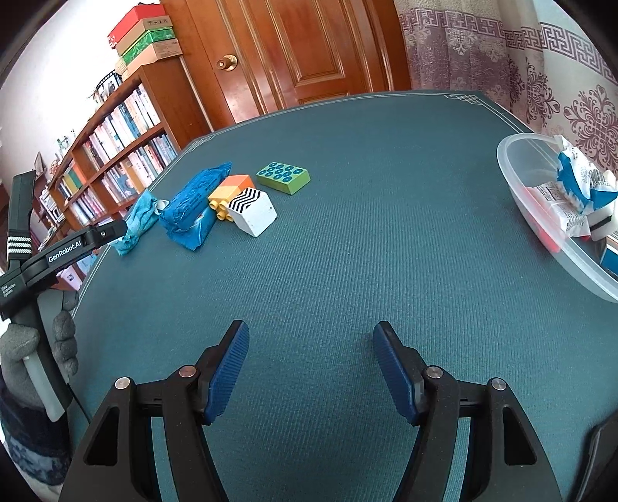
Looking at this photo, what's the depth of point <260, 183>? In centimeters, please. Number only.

27

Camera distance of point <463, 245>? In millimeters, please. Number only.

144

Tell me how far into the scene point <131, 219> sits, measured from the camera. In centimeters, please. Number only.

27

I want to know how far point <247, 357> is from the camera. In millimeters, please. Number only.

138

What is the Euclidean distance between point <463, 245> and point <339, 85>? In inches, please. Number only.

33

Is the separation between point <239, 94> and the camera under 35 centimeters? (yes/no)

No

